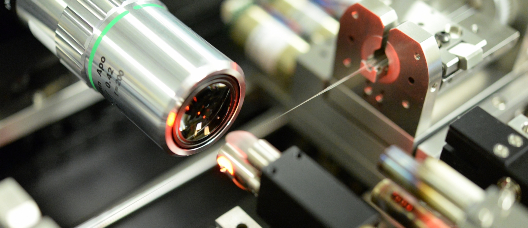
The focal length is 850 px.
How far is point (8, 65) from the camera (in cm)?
29.0
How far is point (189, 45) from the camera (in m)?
0.230
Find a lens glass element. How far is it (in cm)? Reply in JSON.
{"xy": [205, 112], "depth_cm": 24.3}
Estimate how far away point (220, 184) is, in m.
0.259
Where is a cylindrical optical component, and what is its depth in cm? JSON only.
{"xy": [253, 148], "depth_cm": 26.1}
